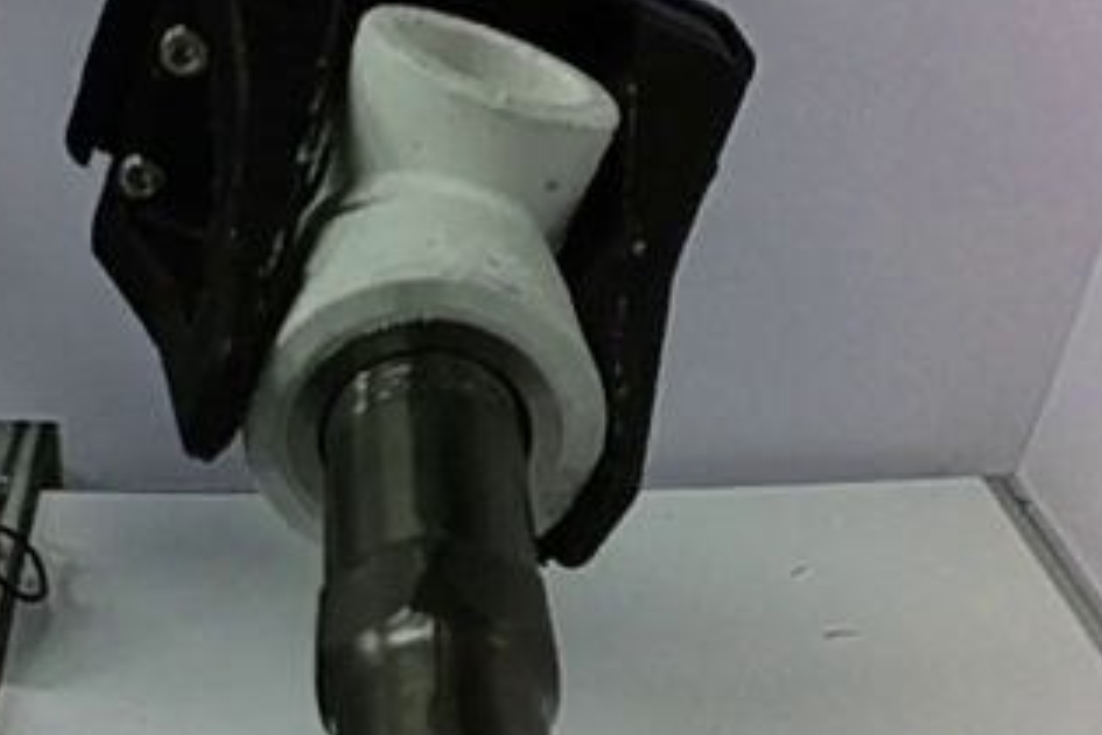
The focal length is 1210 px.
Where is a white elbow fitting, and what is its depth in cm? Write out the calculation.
Pixel: (477, 138)
Edge pixels: (309, 252), (578, 328)
Size in pixels = √((578 - 309)² + (328 - 252)²) = 280 px
Real size ≈ 2.9 cm
Distance from the camera = focal length · real size / size in pixels = 1210 · 2.9 / 280 = 12.5 cm
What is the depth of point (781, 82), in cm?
73.4
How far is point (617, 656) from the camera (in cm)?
70.9
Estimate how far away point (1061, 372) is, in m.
0.877
